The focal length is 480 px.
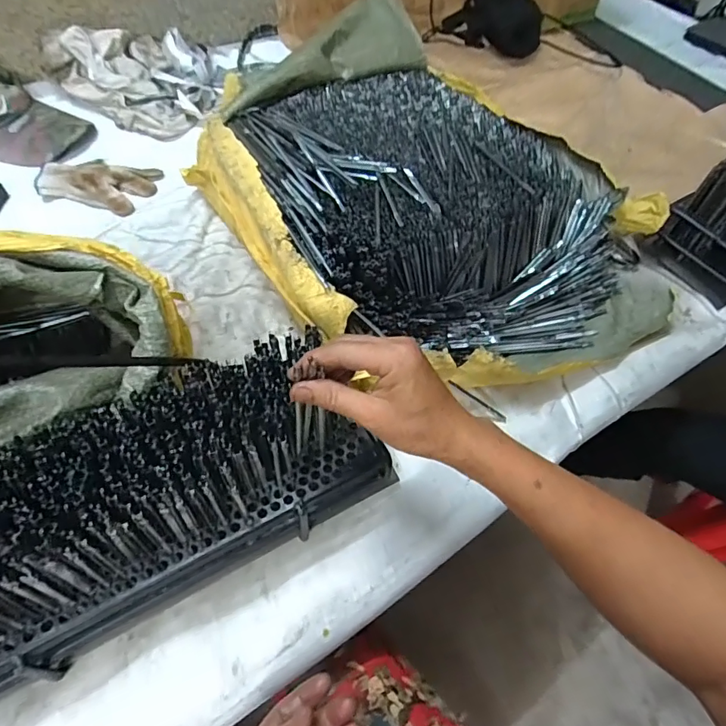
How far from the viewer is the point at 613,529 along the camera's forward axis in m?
0.302

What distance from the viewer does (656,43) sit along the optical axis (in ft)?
3.925

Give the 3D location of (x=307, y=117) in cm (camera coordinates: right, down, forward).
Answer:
(-7.8, -34.3, 65.9)

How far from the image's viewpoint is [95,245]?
1.434 feet

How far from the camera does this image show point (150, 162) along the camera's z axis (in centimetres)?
80.7

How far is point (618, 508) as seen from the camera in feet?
1.040

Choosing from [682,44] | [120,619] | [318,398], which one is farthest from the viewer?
[682,44]

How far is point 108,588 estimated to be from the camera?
363mm

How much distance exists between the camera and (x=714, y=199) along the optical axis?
0.624 meters

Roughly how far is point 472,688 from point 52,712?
75.4 centimetres

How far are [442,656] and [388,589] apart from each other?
1.904 ft

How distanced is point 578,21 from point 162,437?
139.3cm

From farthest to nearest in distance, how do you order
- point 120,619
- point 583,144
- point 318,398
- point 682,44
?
point 682,44 → point 583,144 → point 120,619 → point 318,398

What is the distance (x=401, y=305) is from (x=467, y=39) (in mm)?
961

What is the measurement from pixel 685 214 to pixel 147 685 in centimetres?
82.5

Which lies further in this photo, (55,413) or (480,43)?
(480,43)

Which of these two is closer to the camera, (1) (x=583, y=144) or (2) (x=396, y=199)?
(2) (x=396, y=199)

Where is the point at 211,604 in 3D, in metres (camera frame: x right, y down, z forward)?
(-0.135, 0.213, 0.429)

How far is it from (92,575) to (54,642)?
5.8cm

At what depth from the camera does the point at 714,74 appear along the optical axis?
110.4 centimetres

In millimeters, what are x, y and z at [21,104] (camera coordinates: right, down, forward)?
(-604, -458, 838)

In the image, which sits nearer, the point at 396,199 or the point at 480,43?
the point at 396,199

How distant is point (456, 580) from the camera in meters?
0.957
